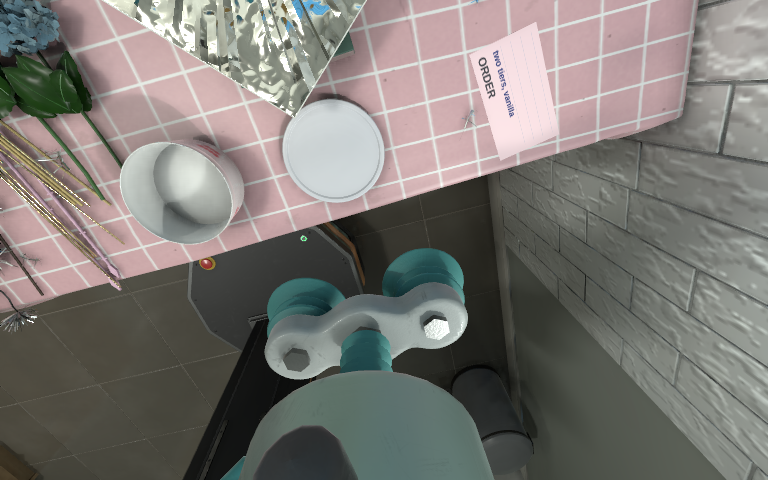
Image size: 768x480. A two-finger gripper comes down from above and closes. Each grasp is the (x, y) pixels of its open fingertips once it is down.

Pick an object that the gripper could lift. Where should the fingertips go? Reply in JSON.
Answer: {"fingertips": [[215, 170], [241, 159]]}

